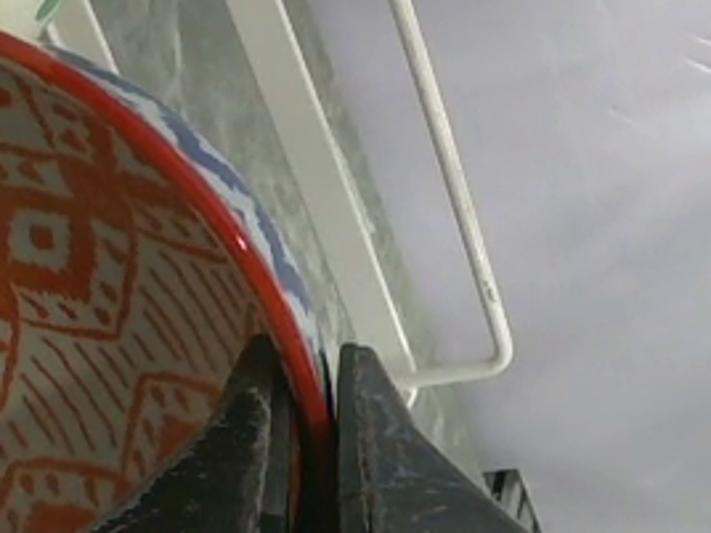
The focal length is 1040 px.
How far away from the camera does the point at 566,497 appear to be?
727 mm

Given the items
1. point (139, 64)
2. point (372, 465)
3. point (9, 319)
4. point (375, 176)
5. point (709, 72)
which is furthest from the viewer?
point (375, 176)

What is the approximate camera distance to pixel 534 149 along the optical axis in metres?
0.625

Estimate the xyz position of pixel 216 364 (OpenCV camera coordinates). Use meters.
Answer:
(-0.021, 0.014, 0.155)

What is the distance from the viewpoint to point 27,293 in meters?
0.164

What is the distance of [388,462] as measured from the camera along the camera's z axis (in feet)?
0.322

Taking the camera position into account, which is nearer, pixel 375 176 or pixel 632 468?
pixel 375 176

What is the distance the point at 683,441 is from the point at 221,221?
24.37 inches

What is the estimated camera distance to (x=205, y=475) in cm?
9.5

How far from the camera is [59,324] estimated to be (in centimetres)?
16.6

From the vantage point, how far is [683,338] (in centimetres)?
65.2

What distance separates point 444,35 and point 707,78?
150 millimetres

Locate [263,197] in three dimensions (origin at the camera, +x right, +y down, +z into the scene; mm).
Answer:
(-42, -32, 472)

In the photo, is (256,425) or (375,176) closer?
(256,425)

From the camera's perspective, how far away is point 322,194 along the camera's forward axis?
0.907 ft

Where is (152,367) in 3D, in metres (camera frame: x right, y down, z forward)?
(-0.032, 0.016, 0.162)

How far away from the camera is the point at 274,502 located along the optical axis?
0.296ft

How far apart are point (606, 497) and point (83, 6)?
1.681 feet

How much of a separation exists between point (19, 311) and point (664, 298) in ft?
1.761

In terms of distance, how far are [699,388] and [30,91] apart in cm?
59.6

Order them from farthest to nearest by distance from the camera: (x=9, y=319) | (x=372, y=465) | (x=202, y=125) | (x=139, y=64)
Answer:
1. (x=202, y=125)
2. (x=139, y=64)
3. (x=9, y=319)
4. (x=372, y=465)

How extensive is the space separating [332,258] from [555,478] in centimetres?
48.5

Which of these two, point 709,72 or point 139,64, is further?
point 709,72
